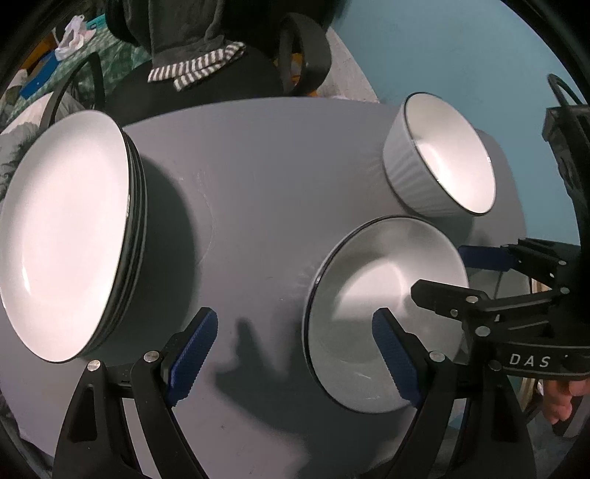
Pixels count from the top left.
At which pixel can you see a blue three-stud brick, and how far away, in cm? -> not visible
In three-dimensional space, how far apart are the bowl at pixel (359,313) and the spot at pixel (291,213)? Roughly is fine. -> ~9 centimetres
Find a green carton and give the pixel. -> no green carton visible
